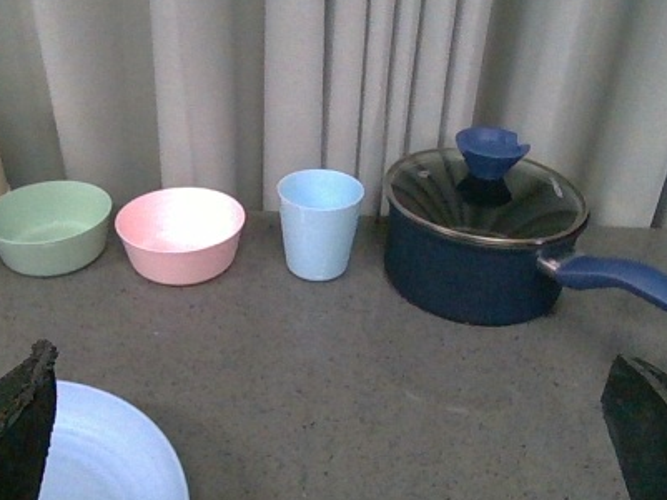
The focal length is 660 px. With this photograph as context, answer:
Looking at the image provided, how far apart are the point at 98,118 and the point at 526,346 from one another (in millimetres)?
455

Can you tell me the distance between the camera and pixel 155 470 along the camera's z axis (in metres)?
0.371

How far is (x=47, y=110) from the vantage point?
670 millimetres

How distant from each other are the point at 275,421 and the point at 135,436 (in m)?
0.101

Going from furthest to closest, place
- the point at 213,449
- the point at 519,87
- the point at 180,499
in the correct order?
the point at 519,87 > the point at 213,449 > the point at 180,499

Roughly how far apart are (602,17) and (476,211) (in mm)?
227

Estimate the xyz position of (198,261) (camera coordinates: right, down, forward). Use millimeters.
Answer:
(-115, 10, 559)

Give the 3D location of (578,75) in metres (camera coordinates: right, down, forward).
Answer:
(0.223, -0.161, 0.625)

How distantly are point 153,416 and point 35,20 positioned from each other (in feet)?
1.263

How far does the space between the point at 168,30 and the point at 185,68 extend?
0.123ft

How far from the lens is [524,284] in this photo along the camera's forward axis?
0.531 m

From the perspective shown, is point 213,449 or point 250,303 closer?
point 213,449

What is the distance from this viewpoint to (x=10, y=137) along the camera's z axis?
67.4 cm

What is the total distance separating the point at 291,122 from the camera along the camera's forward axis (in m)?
0.639

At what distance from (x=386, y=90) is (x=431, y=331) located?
0.231 metres

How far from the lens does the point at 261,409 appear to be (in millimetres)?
459

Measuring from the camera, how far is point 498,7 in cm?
60.2

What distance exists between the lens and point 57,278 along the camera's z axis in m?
0.570

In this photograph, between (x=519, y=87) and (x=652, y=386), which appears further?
(x=519, y=87)

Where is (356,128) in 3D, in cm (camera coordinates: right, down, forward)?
(2.2, -11.9, 64.7)

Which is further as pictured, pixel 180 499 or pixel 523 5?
pixel 523 5

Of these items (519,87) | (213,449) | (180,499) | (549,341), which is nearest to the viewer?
(180,499)

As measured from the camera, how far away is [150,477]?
0.372 metres
